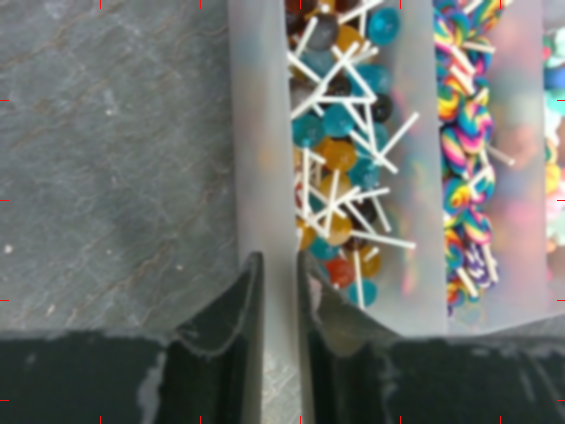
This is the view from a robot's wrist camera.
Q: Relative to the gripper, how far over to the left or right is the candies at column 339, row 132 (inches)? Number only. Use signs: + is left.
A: -1.0
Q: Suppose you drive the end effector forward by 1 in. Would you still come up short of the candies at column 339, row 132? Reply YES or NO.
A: YES.
